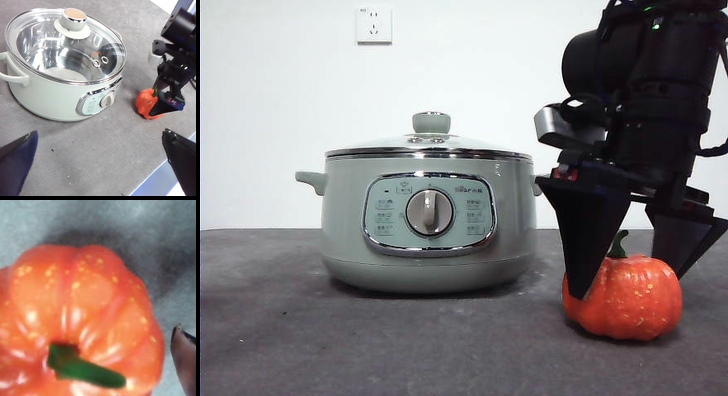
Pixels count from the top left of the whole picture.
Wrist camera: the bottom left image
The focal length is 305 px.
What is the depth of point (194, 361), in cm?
11.3
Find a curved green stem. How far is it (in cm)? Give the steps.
Location: (82, 369)
Endpoints: (47, 358), (115, 370)
Span in pixels = √((115 - 47)² + (370 - 358)²) = 69 px
True span ≈ 2.0 cm
Depth = focal length · true span / span in pixels = 305 · 2.0 / 69 = 8.8 cm
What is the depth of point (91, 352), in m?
0.094
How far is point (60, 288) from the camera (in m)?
0.098
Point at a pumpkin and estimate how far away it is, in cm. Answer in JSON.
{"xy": [62, 334], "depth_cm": 9.5}
